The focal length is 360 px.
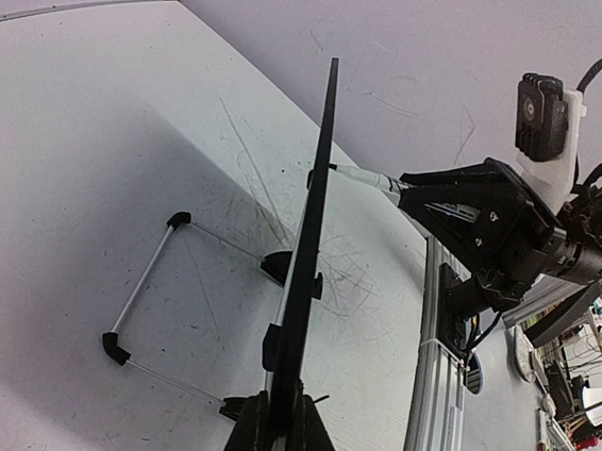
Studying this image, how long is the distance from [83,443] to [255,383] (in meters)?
0.15

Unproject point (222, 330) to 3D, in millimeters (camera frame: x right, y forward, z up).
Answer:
(-67, 298, -90)

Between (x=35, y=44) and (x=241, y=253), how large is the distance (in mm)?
356

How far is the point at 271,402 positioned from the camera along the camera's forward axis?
3.06 inches

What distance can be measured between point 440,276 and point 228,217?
42.2cm

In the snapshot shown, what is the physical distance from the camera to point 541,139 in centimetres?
19.3

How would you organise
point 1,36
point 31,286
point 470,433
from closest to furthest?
point 31,286 → point 1,36 → point 470,433

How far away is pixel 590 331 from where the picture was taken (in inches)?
71.77

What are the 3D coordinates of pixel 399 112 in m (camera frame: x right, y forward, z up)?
(0.181, 0.625, 0.206)

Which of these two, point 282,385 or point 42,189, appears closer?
point 282,385

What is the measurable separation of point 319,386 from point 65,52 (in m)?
0.47

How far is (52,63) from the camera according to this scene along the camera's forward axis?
1.036ft

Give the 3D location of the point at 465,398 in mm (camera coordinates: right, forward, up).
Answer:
(261, 487, -270)

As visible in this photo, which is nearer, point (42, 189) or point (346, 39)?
point (42, 189)

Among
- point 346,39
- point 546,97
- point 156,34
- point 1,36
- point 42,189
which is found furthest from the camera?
point 346,39

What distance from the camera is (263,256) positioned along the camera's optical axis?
14.99 inches

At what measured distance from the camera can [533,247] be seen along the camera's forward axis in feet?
0.66

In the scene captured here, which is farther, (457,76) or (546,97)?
(457,76)

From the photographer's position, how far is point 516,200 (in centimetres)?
20.6

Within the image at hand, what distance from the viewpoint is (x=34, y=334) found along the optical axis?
7.49 inches

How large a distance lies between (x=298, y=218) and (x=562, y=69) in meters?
0.53

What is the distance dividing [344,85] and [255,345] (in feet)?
1.64

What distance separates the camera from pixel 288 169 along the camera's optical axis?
50.8cm
